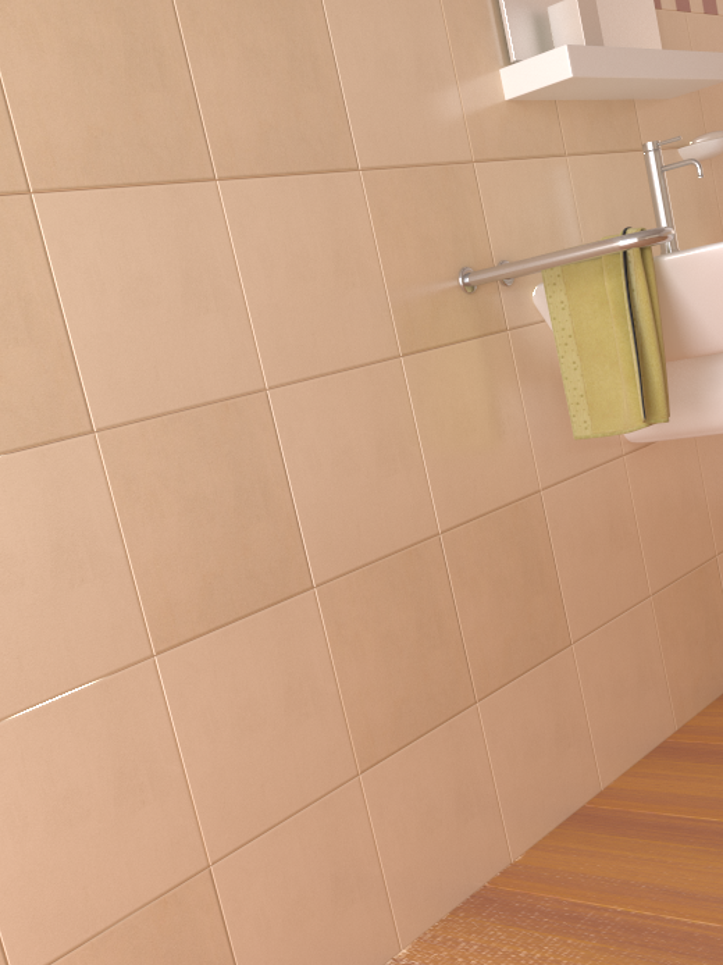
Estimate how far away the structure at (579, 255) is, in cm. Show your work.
Opposite edges: (458, 282), (675, 236)
Physical size ≈ 33.2 cm
Size in the image = √((675 − 458)² + (282 − 236)²) = 222 px
Focal length ≈ 1230 px
Distance = focal length × physical size / size in the image = 1230 × 33.2 / 222 = 183.9 cm
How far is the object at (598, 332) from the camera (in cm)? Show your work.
Opposite edges: (595, 258), (630, 432)
Physical size ≈ 27.4 cm
Size in the image = √((630 − 595)² + (432 − 258)²) = 177 px
Distance = focal length × physical size / size in the image = 1230 × 27.4 / 177 = 190.4 cm
